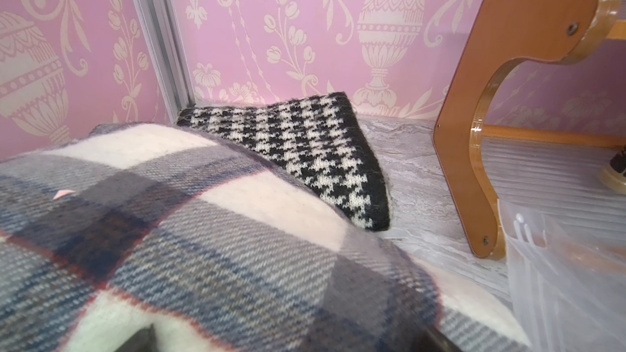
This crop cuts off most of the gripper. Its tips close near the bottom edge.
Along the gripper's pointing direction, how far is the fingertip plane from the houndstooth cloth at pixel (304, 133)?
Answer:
213 mm from the fingertips.
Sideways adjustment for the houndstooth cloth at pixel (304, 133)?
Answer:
18 mm to the right.
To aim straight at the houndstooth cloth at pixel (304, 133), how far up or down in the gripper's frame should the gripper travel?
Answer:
About 7 mm up.
